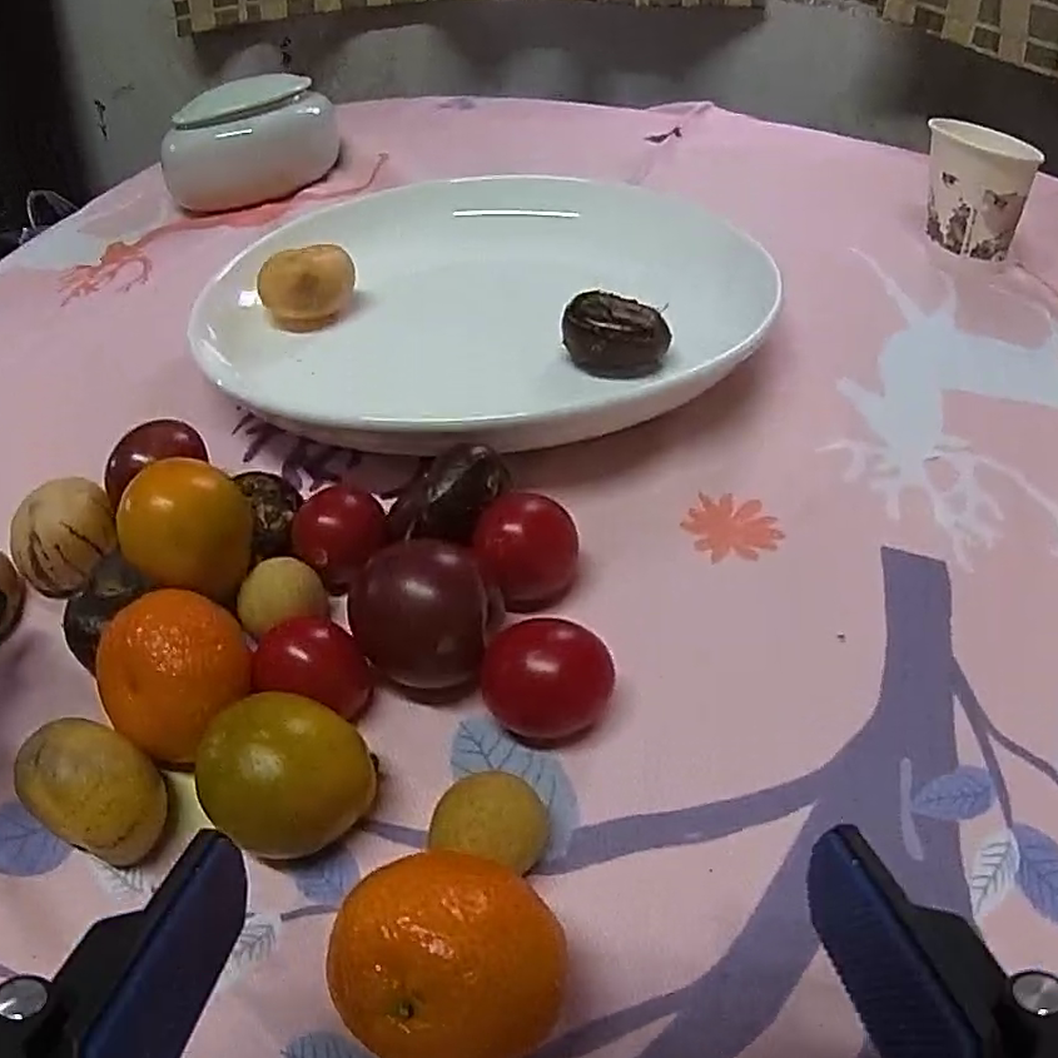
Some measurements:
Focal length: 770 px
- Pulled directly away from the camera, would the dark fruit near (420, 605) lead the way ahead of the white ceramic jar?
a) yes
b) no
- b
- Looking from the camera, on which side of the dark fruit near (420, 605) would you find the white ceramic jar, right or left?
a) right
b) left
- b
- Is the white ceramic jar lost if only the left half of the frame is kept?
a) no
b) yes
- a
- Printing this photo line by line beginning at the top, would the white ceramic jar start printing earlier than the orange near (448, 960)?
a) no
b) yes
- b
